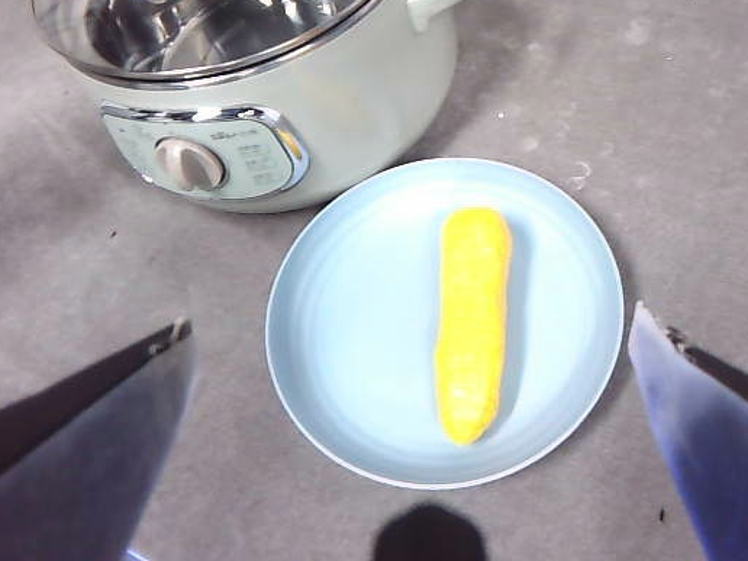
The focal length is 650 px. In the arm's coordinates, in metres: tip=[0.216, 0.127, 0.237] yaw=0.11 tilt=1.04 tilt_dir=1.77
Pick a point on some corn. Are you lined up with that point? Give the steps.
Corn: pixel (473, 319)
Going straight down, the gripper lands at: (487, 558)
Offset right in the picture ≈ 0.001 m
Offset up in the picture ≈ 0.103 m
Picture right, in the arm's axes = (cos(yaw), sin(yaw)) = (cos(0.11), sin(0.11)) = (0.994, 0.110)
Picture up, in the arm's axes = (-sin(yaw), cos(yaw)) = (-0.110, 0.994)
Move = offset right × picture right + offset up × picture up = 0.001 × (0.994, 0.110) + 0.103 × (-0.110, 0.994) = (-0.010, 0.102) m
Goal = tip + move = (0.216, 0.127) + (-0.010, 0.102) = (0.206, 0.229) m
Length of the move = √((-0.010)² + 0.102²) = 0.102 m
Lined up (within 0.02 m)? 0.102 ≥ 0.02, so no
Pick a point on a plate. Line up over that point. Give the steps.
Plate: pixel (323, 345)
Going straight down, the gripper lands at: (487, 558)
Offset right in the picture ≈ -0.086 m
Offset up in the picture ≈ 0.110 m
Picture right, in the arm's axes = (cos(yaw), sin(yaw)) = (cos(0.11), sin(0.11)) = (0.994, 0.110)
Picture up, in the arm's axes = (-sin(yaw), cos(yaw)) = (-0.110, 0.994)
Move = offset right × picture right + offset up × picture up = -0.086 × (0.994, 0.110) + 0.110 × (-0.110, 0.994) = (-0.098, 0.100) m
Goal = tip + move = (0.216, 0.127) + (-0.098, 0.100) = (0.118, 0.227) m
Length of the move = √((-0.098)² + 0.100²) = 0.140 m
Lined up to begin with (within 0.02 m)? 0.140 ≥ 0.02, so no
